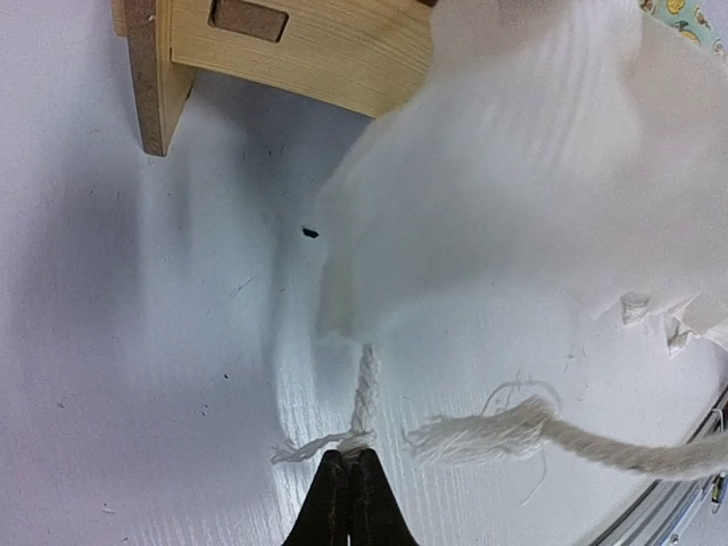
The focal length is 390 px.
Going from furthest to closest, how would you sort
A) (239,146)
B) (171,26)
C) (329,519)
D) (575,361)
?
(575,361) → (239,146) → (171,26) → (329,519)

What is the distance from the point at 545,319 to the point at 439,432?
3.79 inches

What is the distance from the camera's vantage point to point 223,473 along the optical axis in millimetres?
127

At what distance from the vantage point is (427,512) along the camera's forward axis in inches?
6.11

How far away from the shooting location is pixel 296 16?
0.278 feet

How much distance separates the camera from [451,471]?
16.4 cm

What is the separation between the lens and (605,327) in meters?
0.236

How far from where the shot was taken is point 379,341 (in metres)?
0.166

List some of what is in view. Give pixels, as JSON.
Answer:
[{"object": "thin cord", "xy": [366, 394]}, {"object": "thicker frayed cord", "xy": [569, 439]}, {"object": "ruffle", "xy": [512, 192]}]

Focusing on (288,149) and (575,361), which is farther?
(575,361)

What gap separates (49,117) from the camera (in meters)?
0.125

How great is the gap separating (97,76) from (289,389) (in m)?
0.164

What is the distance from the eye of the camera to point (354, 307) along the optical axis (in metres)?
0.163

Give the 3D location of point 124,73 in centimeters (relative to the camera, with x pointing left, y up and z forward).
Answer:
(10.6, 8.9, 14.2)

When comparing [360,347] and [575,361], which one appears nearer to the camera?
[360,347]

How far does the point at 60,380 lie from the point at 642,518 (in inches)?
15.49

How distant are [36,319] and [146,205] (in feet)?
0.207

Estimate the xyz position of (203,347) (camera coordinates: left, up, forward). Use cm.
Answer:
(5.7, -3.0, 13.6)
